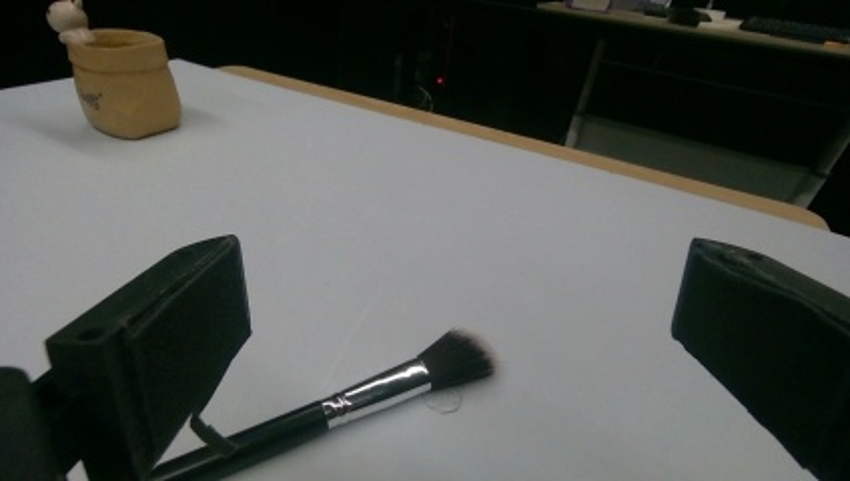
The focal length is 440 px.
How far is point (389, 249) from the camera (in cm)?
27.9
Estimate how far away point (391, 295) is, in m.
0.243
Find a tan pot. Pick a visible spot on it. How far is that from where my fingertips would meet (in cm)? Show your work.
Where the fingertips would meet: pixel (458, 265), depth ≈ 11.2 cm
Tan pot: pixel (129, 95), depth ≈ 36.7 cm
Ahead = object depth - fingertip depth = 36.7 - 11.2 = 25.5 cm
Right of the fingertips ≈ -25.9 cm
Down from the fingertips ≈ -12.9 cm
Distance = sqrt(ahead^2 + right^2 + down^2) = sqrt(25.5^2 + (-25.9)^2 + (-12.9)^2) = 38.6 cm
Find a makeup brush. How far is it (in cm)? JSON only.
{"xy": [452, 363], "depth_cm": 18.8}
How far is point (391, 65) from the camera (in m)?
1.548
